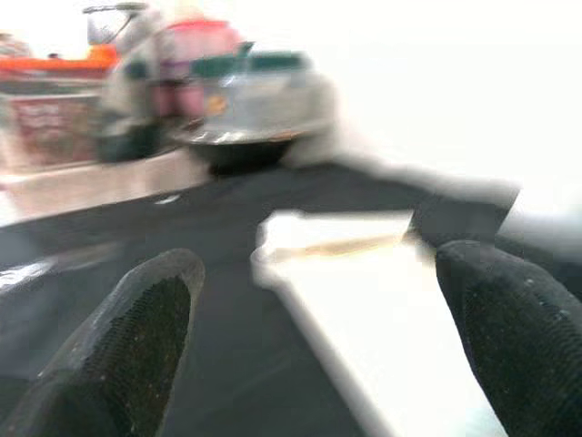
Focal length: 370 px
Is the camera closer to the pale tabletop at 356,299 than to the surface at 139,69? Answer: yes
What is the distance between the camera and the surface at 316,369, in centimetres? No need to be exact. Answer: In this image, the depth of the surface at 316,369 is roughly 34 cm.
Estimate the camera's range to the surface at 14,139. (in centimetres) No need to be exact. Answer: The camera is separated from the surface at 14,139 by 95 cm.
